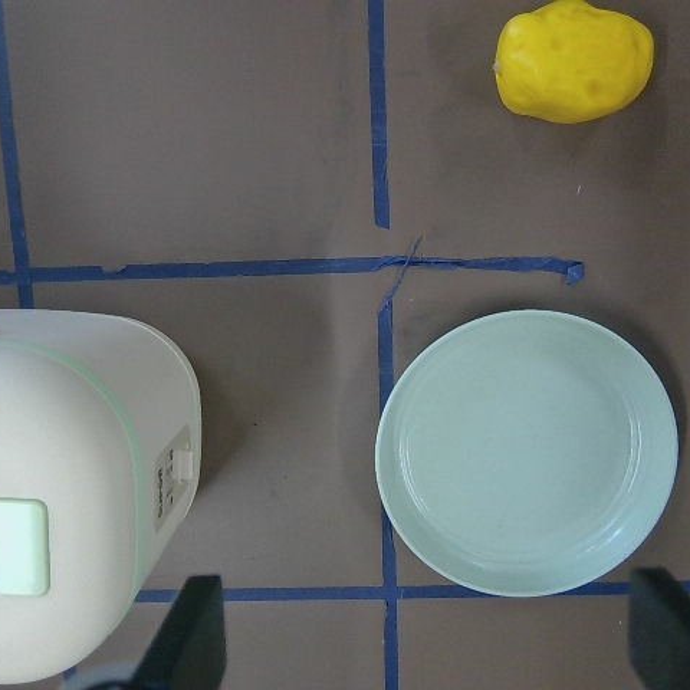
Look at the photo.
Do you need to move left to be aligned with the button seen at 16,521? yes
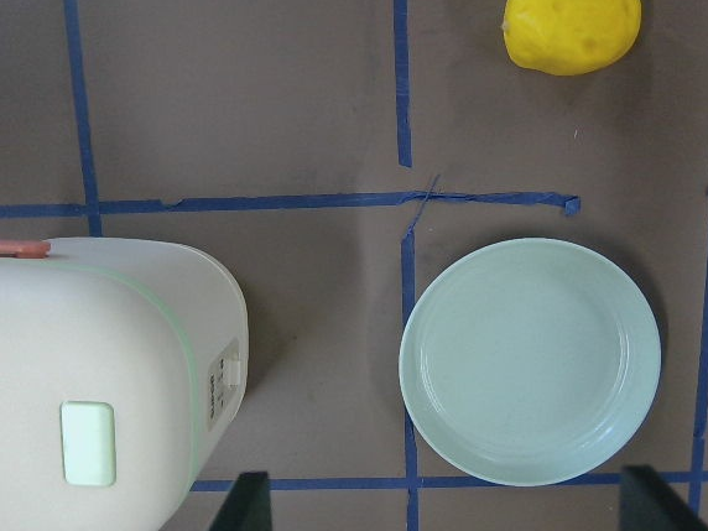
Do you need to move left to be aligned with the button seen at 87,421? yes
